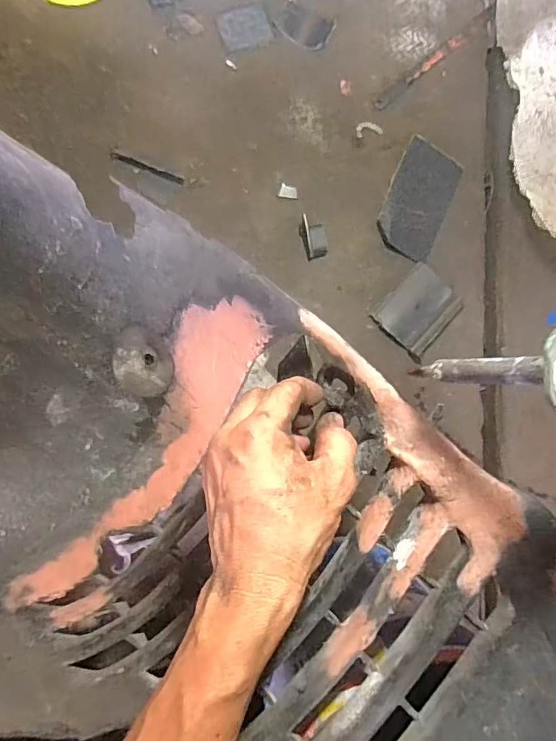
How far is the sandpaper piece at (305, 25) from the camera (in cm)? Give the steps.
Edge pixels: (278, 14), (329, 39)
Actual size ≈ 5.9 cm
Size in pixels = √((329 - 278)² + (39 - 14)²) = 57 px
Focal length ≈ 490 px
Depth = focal length · actual size / size in pixels = 490 · 5.9 / 57 = 50.7 cm
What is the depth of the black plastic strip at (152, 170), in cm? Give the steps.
Edge pixels: (110, 153), (184, 183)
Actual size ≈ 8.0 cm
Size in pixels = √((184 - 110)² + (183 - 153)²) = 80 px
Depth = focal length · actual size / size in pixels = 490 · 8.0 / 80 = 49.0 cm
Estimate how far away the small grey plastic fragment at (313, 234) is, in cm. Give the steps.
Edge pixels: (303, 213), (317, 259)
Actual size ≈ 4.8 cm
Size in pixels = √((317 - 303)² + (259 - 213)²) = 48 px
Depth = focal length · actual size / size in pixels = 490 · 4.8 / 48 = 49.0 cm
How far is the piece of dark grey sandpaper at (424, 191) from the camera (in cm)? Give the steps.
Edge pixels: (439, 149), (394, 251)
Actual size ≈ 11.7 cm
Size in pixels = √((439 - 394)² + (251 - 149)²) = 111 px
Depth = focal length · actual size / size in pixels = 490 · 11.7 / 111 = 51.6 cm
